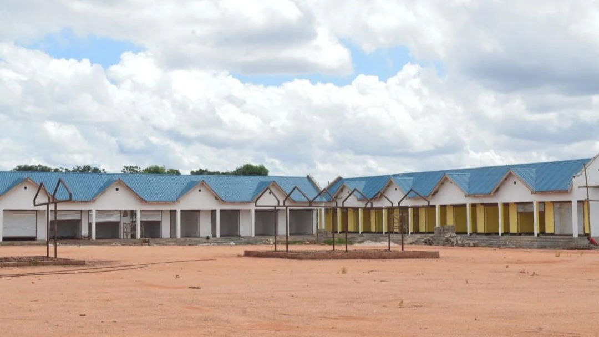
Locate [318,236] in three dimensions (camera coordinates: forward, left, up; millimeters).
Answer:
(62906, -1408, -5148)

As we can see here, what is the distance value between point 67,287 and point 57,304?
3.68 meters

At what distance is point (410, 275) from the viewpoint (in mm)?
23828

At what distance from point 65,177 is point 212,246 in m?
16.0

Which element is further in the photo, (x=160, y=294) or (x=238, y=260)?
(x=238, y=260)

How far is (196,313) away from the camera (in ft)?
45.6

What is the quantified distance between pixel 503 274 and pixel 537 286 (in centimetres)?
423

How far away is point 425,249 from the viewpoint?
159ft

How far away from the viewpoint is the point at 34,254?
38.8m

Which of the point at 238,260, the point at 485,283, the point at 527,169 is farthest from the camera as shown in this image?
the point at 527,169

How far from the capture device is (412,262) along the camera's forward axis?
31391 millimetres

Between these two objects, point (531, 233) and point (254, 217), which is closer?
point (531, 233)

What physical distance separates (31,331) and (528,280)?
46.7ft

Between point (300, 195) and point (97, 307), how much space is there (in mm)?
57259

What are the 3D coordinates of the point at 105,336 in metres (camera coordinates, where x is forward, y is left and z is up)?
(11.37, 2.66, -2.30)

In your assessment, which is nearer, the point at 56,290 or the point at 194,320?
the point at 194,320

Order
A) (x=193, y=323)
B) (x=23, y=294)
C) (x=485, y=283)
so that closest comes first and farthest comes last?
(x=193, y=323), (x=23, y=294), (x=485, y=283)

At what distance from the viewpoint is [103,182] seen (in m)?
64.4

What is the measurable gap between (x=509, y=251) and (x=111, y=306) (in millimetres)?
34593

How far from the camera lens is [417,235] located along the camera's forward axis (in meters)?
62.6

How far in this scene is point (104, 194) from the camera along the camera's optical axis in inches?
2463

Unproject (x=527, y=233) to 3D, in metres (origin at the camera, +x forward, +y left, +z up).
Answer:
(58.16, -15.99, -4.57)

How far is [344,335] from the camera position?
11.6m
